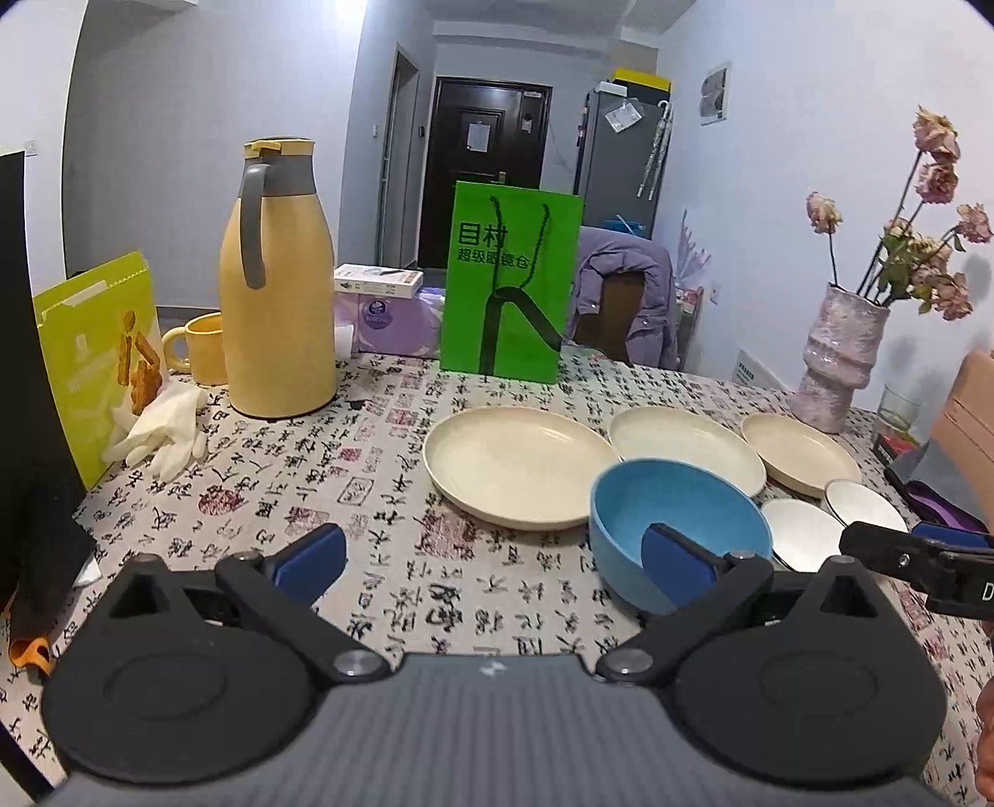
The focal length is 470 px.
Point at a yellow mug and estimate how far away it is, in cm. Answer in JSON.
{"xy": [205, 348], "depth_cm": 53.0}
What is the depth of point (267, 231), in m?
0.409
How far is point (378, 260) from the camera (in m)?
3.632
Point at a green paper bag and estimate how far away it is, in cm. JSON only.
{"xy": [512, 247], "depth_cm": 59.9}
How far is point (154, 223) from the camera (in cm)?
248.6
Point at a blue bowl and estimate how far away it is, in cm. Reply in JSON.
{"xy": [637, 494], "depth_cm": 38.5}
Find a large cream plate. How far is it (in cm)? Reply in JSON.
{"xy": [515, 466], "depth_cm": 48.4}
